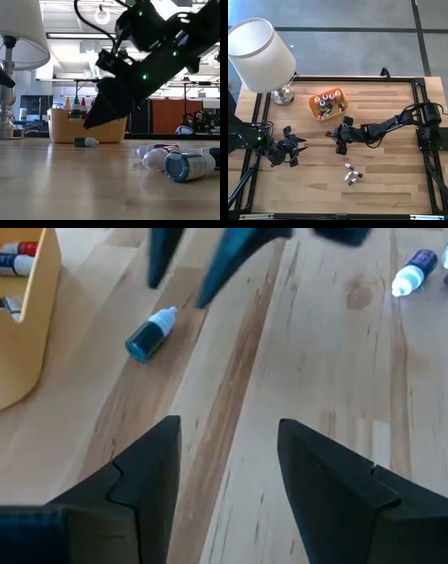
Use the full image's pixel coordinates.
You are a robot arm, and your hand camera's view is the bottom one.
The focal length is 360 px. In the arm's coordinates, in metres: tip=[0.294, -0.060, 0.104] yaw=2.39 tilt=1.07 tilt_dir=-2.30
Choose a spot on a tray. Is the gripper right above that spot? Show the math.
Tray: at (10, 354)
Where the gripper would land: (229, 543)
Error right in the image ≈ -0.127 m
Error up in the image ≈ 0.092 m
Image right, in the arm's axes = (cos(yaw), sin(yaw)) = (cos(2.39), sin(2.39)) = (-0.731, 0.683)
Image up, in the arm's axes = (-sin(yaw), cos(yaw)) = (-0.683, -0.731)
Move = error right · image right + error up · image up = -0.127 · (-0.731, 0.683) + 0.092 · (-0.683, -0.731) = (0.030, -0.154) m
Goal = tip + move = (0.294, -0.060) + (0.030, -0.154) = (0.324, -0.214) m
Length of the move = √(0.030² + (-0.154)²) = 0.157 m
Lined up (within 0.02 m)? 0.157 ≥ 0.02, so no
